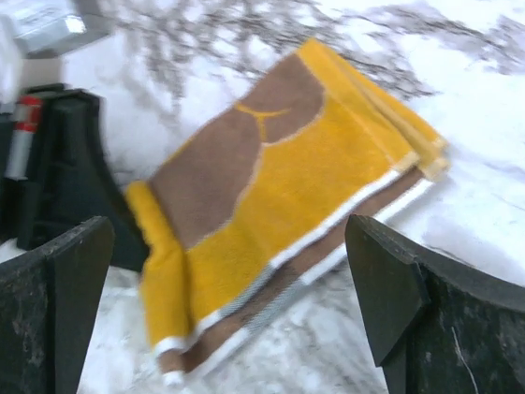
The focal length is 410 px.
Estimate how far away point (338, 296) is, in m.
0.243
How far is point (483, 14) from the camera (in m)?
0.280
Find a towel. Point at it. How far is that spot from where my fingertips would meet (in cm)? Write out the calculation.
Where the fingertips would meet: at (229, 224), depth ≈ 14.9 cm
Towel: at (318, 153), depth ≈ 25.8 cm
Forward = object depth − fingertip depth = 25.8 − 14.9 = 10.9 cm
Right of the fingertips ≈ 5.2 cm
Down from the fingertips ≈ -3.2 cm
Distance = √(forward² + right² + down²) = √(10.9² + 5.2² + (-3.2)²) = 12.5 cm
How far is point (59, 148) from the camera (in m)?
0.236
